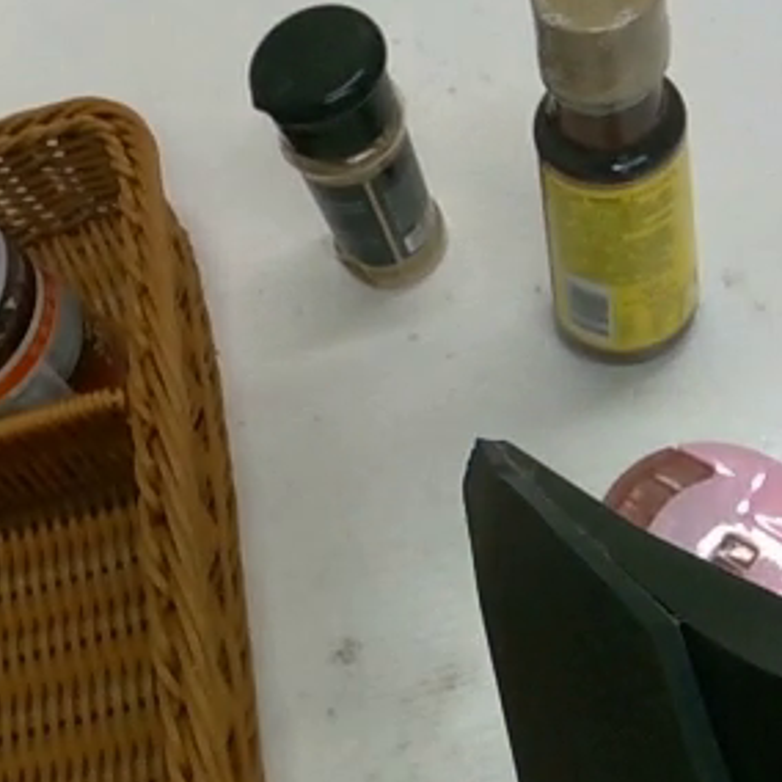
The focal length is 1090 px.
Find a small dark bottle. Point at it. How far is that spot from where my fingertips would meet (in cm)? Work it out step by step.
Where the fingertips would meet: pixel (205, 472), depth ≈ 14.9 cm
Small dark bottle: pixel (348, 174), depth ≈ 32.9 cm
Forward = object depth - fingertip depth = 32.9 - 14.9 = 18.0 cm
Right of the fingertips ≈ 3.7 cm
Down from the fingertips ≈ -6.7 cm
Straight-line distance = √(forward² + right² + down²) = √(18.0² + 3.7² + (-6.7)²) = 19.6 cm
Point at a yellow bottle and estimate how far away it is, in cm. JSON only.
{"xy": [615, 158], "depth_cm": 26.0}
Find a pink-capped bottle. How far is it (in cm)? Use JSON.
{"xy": [725, 524], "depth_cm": 21.5}
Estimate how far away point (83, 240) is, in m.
0.43
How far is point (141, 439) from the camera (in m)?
0.32
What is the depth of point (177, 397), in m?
0.32
